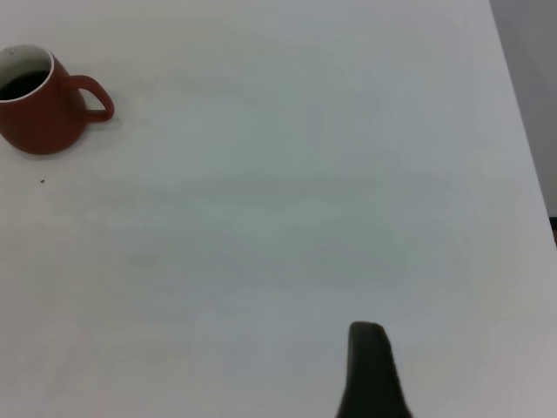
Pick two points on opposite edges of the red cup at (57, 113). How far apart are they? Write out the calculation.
Real size: about 10.2 cm
Endpoints: (57, 59), (57, 151)
Size in the image = 151 - 59 = 92 px
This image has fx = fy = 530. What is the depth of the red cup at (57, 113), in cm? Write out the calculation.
Depth = focal length * real size / size in the image = 530 * 10.2 / 92 = 58.8 cm
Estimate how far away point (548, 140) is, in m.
0.975
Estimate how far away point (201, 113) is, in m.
0.615
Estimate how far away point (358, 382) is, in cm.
9.8
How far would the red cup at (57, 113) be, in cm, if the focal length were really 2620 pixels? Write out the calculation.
Depth = focal length * real size / size in the image = 2620 * 10.2 / 92 = 290.5 cm
